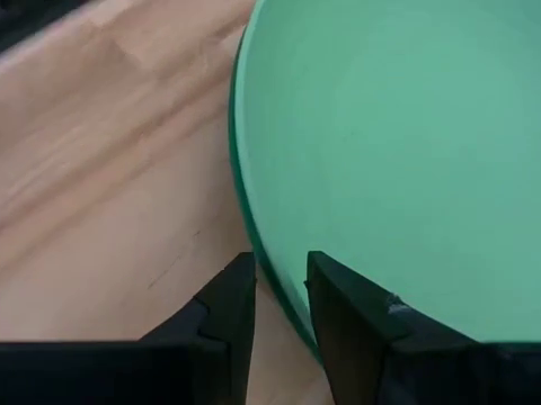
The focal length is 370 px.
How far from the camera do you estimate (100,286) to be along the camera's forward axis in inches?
5.11

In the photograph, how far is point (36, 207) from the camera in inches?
5.18

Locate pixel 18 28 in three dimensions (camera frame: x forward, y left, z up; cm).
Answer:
(15.2, 11.1, 7.7)

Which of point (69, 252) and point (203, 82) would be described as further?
point (203, 82)

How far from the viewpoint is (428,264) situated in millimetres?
171

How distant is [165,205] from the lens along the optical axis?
0.146m

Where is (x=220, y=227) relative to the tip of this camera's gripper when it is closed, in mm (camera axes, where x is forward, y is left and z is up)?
(40, 22, 9)

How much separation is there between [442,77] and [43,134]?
0.649ft

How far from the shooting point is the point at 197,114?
0.163m

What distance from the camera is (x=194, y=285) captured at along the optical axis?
14.0 cm

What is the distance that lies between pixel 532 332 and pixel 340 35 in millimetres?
164

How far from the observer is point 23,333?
0.387 feet

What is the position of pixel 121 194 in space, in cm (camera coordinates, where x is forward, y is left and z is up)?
(14.2, 6.0, 0.3)

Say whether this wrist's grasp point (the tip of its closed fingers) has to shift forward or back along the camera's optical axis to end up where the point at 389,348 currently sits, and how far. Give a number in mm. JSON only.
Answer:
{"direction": "back", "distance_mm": 52}

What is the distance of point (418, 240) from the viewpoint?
0.174 metres

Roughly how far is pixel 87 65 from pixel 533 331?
23.2 centimetres

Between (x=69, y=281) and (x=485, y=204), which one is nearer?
(x=69, y=281)

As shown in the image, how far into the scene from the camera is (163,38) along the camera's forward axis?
17.1cm

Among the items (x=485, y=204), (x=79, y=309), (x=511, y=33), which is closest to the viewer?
(x=79, y=309)

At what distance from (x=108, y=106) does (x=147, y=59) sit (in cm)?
3.1

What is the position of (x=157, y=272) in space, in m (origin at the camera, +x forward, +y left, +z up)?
(0.137, 0.044, -0.027)

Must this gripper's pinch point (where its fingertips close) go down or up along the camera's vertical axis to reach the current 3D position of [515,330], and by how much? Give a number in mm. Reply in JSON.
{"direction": "down", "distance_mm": 38}

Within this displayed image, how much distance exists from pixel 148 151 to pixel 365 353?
12.0cm

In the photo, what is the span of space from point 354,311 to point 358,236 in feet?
0.320

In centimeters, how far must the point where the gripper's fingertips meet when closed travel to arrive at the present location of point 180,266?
4.8

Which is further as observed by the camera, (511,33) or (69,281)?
(511,33)

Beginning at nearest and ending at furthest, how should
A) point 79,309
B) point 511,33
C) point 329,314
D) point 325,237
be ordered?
point 329,314 < point 79,309 < point 325,237 < point 511,33
